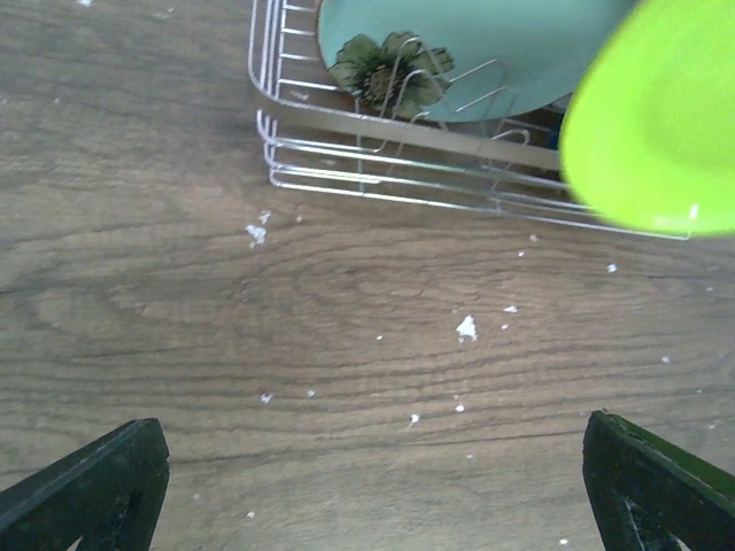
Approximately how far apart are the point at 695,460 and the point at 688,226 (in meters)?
0.16

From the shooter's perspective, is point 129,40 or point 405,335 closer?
point 405,335

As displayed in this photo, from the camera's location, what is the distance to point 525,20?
302 mm

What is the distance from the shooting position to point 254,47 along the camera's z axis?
0.787 feet

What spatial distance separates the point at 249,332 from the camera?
0.929 feet

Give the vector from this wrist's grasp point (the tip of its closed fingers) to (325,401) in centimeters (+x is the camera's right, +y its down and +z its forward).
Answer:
(-2.9, 4.1, 18.3)

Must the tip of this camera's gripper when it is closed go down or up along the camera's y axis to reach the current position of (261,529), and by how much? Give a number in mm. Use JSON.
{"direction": "down", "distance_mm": 100}

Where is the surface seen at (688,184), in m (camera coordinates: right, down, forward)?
(0.128, -0.039, 0.180)

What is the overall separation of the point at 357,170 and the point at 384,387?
172 mm

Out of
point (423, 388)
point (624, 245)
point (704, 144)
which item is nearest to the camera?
point (704, 144)

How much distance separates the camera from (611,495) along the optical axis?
84mm

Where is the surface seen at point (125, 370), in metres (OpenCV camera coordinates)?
(-0.141, 0.052, 0.255)

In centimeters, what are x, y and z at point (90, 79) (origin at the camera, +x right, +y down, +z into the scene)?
(-20.9, -14.8, 33.0)

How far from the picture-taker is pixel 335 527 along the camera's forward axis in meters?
0.25

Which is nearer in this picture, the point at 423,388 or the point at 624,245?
the point at 423,388

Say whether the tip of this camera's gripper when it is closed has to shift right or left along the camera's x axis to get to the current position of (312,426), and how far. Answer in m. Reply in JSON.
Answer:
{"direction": "left", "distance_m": 0.036}

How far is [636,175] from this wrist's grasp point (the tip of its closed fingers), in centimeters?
15.3

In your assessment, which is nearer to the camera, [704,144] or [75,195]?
[704,144]

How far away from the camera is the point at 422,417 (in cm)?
29.0

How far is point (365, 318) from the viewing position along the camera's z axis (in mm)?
309

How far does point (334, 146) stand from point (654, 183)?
0.21 meters

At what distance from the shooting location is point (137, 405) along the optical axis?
0.817ft

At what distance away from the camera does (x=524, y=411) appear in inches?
12.25

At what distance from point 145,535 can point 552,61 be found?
13.99 inches

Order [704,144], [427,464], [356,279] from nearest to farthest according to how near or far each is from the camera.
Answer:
[704,144] < [427,464] < [356,279]

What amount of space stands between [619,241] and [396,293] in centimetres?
22.9

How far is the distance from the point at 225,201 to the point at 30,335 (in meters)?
0.14
